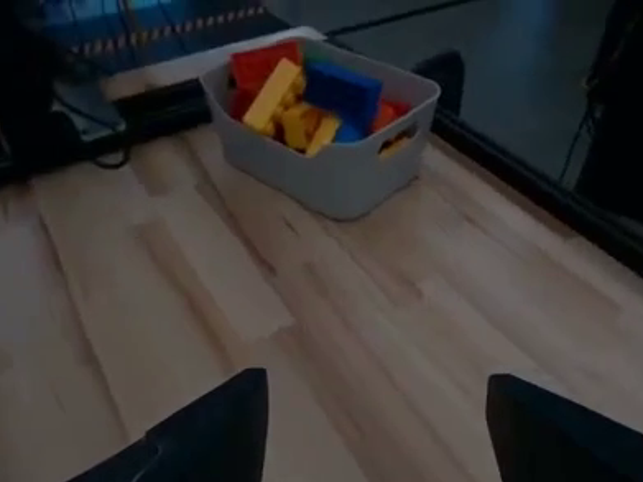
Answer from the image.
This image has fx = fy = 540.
How far do I shift left or right to line up with the grey bin at pixel (341, 181)? In centimetres, please. Answer: 0.5cm left
Estimate how much forward motion is left before the fingertips draw level with the grey bin at pixel (341, 181). In centimetres, please. Answer: about 34.9cm
